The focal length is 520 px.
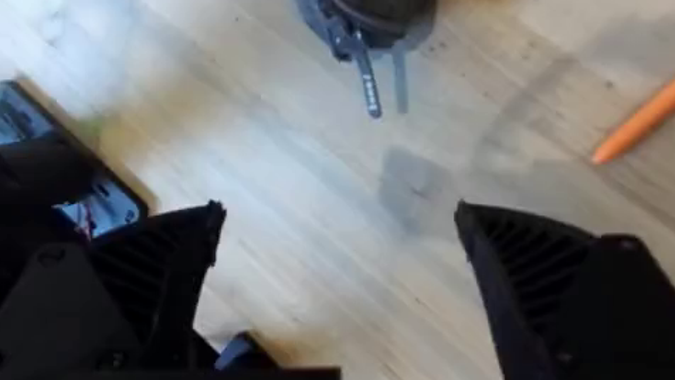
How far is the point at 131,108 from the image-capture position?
17.20 inches

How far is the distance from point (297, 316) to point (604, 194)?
23.8cm

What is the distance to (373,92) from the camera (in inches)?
11.74

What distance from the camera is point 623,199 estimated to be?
11.21 inches

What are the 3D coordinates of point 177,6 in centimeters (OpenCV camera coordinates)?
(-12.1, -14.0, 39.2)

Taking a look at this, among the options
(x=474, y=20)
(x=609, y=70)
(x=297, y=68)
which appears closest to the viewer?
(x=609, y=70)

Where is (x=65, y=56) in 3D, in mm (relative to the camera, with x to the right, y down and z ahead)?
(-241, -119, 457)

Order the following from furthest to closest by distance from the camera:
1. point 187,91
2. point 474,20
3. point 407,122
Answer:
point 187,91 → point 407,122 → point 474,20

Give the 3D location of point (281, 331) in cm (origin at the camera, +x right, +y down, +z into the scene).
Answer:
(-4.5, 11.4, 42.0)

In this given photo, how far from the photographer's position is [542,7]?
28.2 centimetres

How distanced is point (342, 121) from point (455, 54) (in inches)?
3.43

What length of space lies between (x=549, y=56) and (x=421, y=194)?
112 mm

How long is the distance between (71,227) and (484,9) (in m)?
0.411

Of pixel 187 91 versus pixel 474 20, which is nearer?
pixel 474 20

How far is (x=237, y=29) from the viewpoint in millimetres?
373

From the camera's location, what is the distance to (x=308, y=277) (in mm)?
396

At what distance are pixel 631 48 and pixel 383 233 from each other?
0.182 meters

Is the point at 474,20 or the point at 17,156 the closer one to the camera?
the point at 474,20

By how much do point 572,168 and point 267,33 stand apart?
0.714 feet

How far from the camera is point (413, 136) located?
33.1 centimetres

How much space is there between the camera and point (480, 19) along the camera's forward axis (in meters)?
0.297

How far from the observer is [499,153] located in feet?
1.014

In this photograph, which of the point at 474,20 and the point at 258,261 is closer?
the point at 474,20
